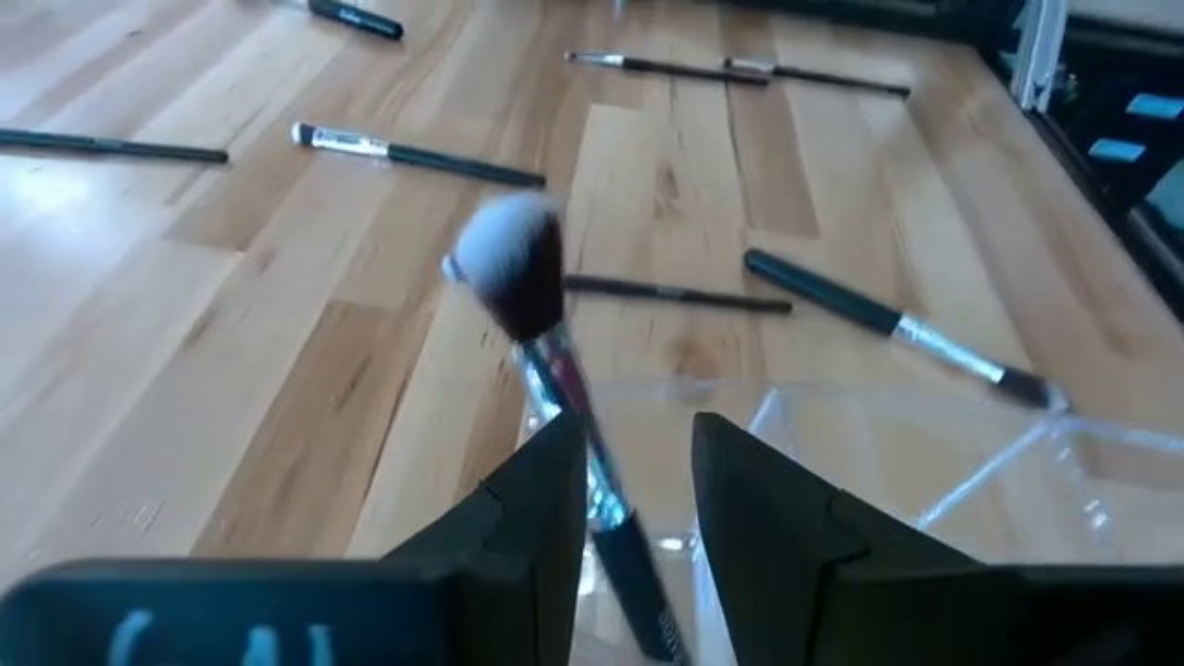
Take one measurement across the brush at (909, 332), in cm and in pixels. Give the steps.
Physical size: about 15.1 cm
Opposite edges: (745, 254), (1066, 407)
Apparent size = sqrt((1066 - 745)^2 + (407 - 254)^2) = 356 px
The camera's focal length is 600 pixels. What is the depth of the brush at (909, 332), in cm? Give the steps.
Depth = focal length * physical size / apparent size = 600 * 15.1 / 356 = 25.4 cm
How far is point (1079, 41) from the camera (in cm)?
50.2
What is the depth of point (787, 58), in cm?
45.3
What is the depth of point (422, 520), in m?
0.192
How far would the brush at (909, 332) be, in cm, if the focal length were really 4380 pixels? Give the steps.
Depth = focal length * physical size / apparent size = 4380 * 15.1 / 356 = 185.8 cm
